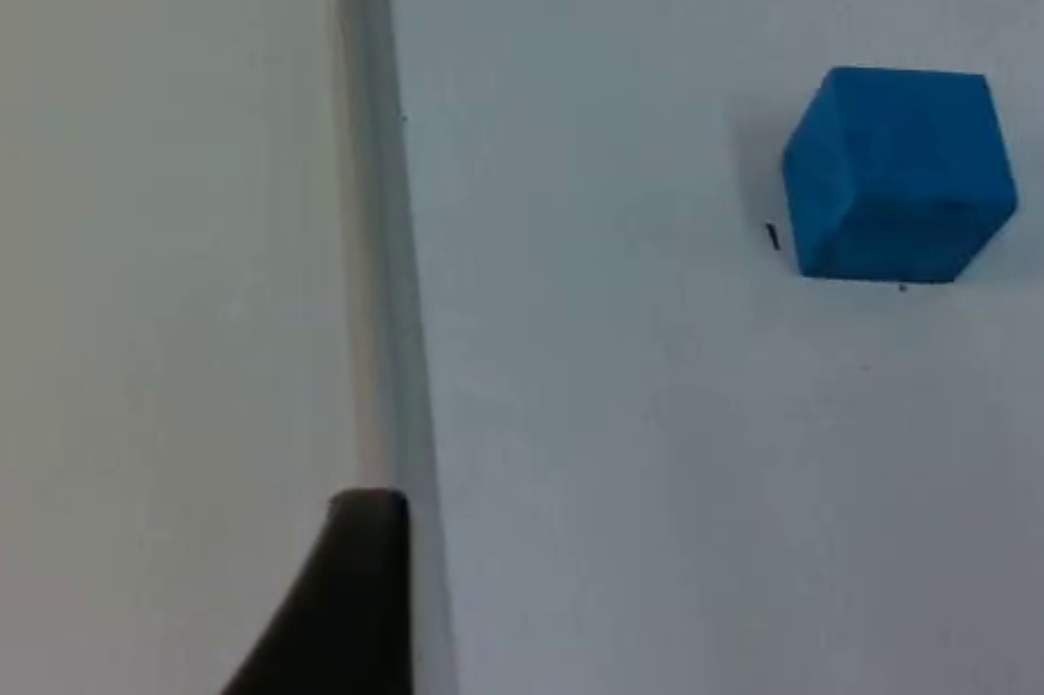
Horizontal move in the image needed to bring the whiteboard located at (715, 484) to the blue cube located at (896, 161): right.
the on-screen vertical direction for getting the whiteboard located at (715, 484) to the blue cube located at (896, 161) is up
